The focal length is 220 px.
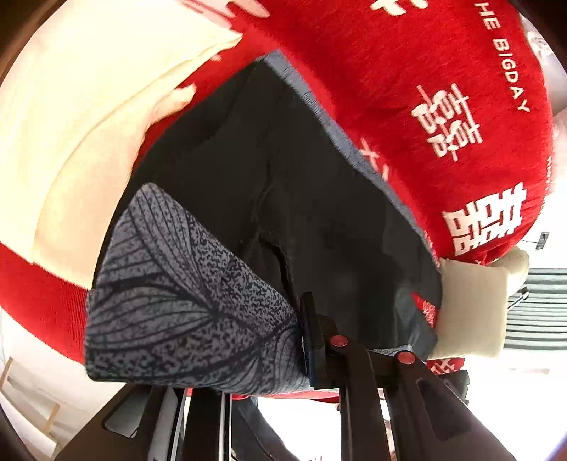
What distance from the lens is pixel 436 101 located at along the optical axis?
277 millimetres

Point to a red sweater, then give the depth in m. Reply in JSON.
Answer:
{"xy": [408, 89], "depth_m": 0.274}

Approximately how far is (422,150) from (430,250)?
30.6 centimetres

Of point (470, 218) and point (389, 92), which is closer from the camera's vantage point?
point (389, 92)

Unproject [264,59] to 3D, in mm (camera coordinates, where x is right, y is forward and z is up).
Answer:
(-24, 182, 208)

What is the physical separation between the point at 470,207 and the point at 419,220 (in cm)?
18.5

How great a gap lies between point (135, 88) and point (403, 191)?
0.51m

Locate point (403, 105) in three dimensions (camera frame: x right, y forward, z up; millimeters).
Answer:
(220, 305, 255)

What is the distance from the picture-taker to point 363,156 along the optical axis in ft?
1.10

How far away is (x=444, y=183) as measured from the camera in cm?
42.4

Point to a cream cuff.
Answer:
[471,312]

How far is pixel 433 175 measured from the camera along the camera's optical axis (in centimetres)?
41.6

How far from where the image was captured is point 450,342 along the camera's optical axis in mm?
569

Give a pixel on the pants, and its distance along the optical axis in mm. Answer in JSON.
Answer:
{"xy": [184, 301], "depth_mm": 56}

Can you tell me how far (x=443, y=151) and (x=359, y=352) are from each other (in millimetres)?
488

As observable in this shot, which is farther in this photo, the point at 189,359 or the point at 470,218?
the point at 470,218

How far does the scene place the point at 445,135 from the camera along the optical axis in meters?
0.32

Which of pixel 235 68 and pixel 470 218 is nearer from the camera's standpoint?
pixel 235 68

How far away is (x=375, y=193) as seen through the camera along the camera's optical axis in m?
0.33

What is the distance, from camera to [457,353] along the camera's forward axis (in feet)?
1.76
